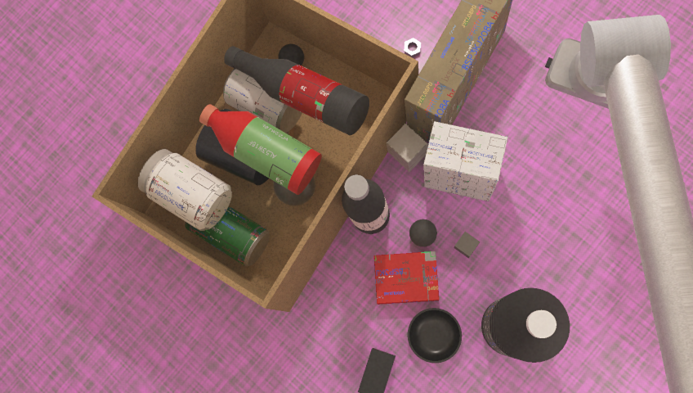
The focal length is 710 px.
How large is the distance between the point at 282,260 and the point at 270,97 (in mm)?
259

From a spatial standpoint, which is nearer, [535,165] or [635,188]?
[635,188]

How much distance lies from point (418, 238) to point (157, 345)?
448mm

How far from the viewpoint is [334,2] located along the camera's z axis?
121.2cm

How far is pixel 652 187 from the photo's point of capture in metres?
0.622

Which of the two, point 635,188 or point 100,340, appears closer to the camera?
point 635,188

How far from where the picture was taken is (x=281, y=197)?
1105 millimetres

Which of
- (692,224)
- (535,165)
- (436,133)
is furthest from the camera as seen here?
(535,165)

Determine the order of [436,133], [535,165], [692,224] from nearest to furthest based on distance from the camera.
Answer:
[692,224] → [436,133] → [535,165]

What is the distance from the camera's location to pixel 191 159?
1186mm

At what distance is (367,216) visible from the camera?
987mm

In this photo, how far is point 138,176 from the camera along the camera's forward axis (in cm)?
109.2

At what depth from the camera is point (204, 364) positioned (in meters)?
1.123

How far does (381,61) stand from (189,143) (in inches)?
13.96

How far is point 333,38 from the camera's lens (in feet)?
3.603

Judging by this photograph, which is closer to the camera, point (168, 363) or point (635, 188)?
point (635, 188)

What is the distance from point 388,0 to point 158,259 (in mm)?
575

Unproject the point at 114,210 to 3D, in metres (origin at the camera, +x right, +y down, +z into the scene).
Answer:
(-0.327, 0.019, 1.008)

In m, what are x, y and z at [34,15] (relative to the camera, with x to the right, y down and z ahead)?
(-0.556, -0.321, 1.274)

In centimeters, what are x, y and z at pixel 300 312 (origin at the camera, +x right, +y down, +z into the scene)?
(-7.2, 18.1, 112.1)

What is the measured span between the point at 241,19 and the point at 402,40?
0.874ft

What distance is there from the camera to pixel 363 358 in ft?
3.600

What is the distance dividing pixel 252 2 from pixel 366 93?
0.231m
